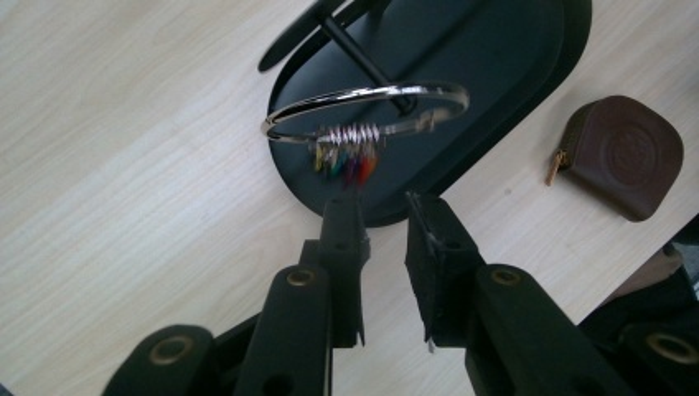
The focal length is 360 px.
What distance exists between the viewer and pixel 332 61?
0.934 feet

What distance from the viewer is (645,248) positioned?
1.146 feet

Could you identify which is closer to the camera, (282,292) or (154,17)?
(282,292)

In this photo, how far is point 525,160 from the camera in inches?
12.65

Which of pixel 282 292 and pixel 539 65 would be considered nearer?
pixel 282 292

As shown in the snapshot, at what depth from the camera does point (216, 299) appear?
0.940ft

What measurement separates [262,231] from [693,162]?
1.373 feet

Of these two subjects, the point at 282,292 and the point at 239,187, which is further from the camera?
the point at 239,187

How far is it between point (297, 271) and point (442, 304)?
0.03 meters

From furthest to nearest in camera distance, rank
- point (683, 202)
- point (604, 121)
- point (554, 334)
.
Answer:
1. point (683, 202)
2. point (604, 121)
3. point (554, 334)

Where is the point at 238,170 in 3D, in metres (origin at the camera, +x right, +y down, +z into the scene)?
(-0.088, -0.022, 0.281)

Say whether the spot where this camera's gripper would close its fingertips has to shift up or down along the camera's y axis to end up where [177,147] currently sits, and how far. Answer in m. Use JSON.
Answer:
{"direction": "up", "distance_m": 0.046}

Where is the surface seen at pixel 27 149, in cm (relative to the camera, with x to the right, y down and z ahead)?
(-23.3, -3.5, 25.6)

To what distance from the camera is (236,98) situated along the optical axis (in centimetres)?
27.7

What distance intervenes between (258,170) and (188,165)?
0.05m

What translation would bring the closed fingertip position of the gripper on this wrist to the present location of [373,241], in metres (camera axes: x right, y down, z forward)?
(0.010, 0.029, 0.190)

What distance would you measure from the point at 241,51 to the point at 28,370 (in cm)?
28.9

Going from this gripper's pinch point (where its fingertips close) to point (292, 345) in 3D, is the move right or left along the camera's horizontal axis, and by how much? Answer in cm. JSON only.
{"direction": "left", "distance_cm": 1.8}

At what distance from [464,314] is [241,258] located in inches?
9.30

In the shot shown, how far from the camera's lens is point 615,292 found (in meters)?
0.41

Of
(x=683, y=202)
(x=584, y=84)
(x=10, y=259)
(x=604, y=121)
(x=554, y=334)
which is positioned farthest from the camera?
(x=683, y=202)

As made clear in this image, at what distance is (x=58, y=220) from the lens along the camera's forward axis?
263mm

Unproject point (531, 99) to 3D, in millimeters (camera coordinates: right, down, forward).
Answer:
(160, -87, 314)

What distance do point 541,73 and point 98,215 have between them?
1.254 ft

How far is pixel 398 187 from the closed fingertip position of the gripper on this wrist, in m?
0.19

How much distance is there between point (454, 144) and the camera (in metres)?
0.31

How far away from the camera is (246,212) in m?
0.28
